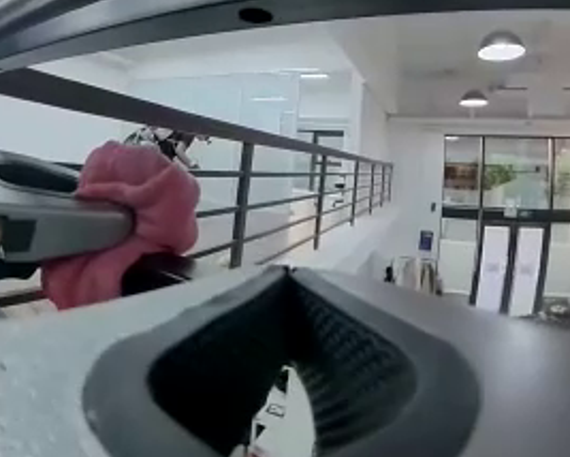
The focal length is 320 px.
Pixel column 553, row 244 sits 234.4 in from the camera.
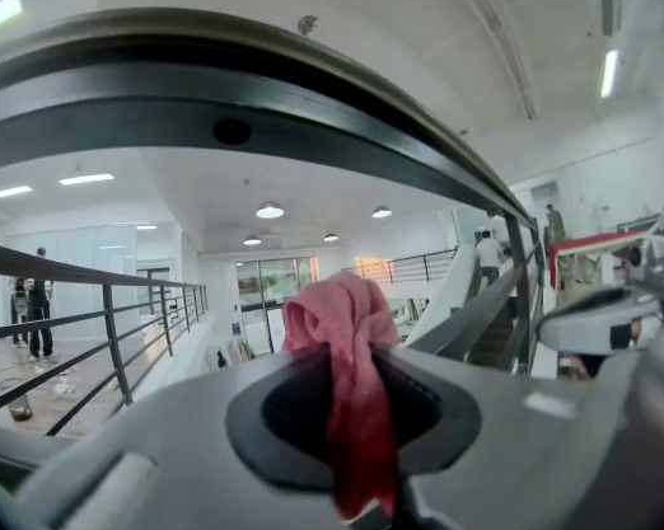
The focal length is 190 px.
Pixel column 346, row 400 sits 4.0 in from the camera.
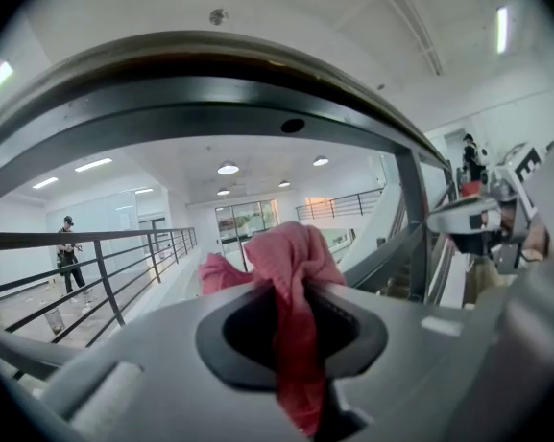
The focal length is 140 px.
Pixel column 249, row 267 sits 289.1 in from the camera.
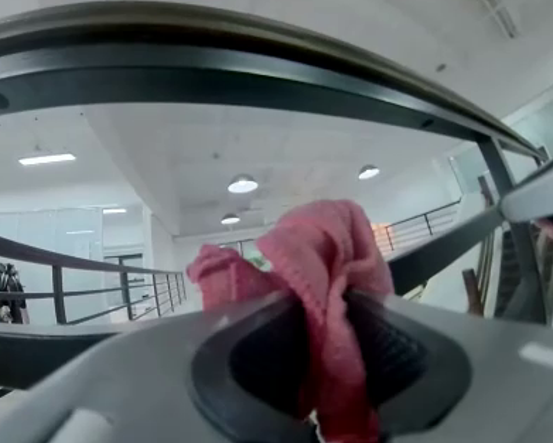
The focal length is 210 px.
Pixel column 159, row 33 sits 4.2 in from the camera.
